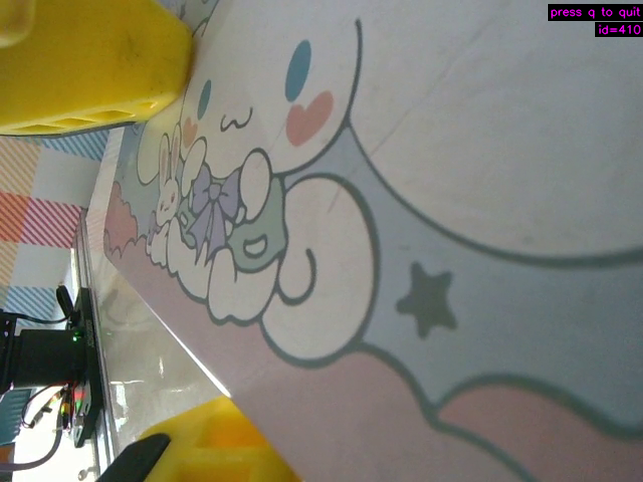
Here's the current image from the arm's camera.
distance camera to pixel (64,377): 41.8 cm
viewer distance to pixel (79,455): 40.1 cm
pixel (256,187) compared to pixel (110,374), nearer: pixel (256,187)
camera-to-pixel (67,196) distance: 65.4 cm
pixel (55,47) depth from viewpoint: 8.8 cm
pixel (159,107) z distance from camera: 10.0 cm
